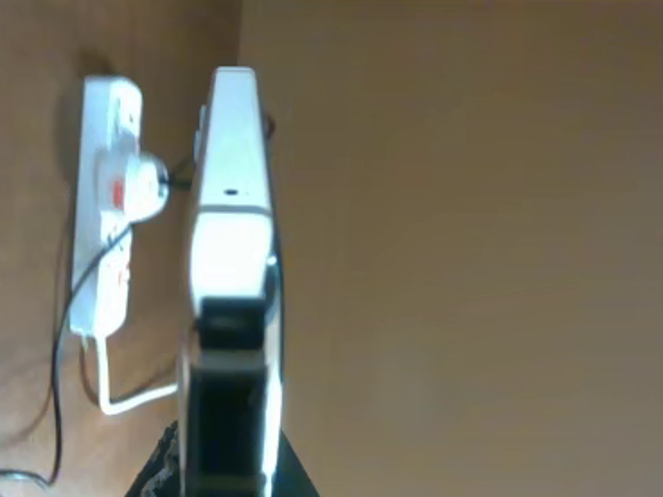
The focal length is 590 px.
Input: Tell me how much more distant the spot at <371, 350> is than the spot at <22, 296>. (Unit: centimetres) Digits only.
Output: 43.9
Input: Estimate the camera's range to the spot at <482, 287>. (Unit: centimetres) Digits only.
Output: 78.7
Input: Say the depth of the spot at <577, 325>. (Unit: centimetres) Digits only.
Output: 77.4
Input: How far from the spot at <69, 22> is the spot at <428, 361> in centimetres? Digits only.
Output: 60.4
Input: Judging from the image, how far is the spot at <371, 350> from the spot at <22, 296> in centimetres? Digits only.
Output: 52.4
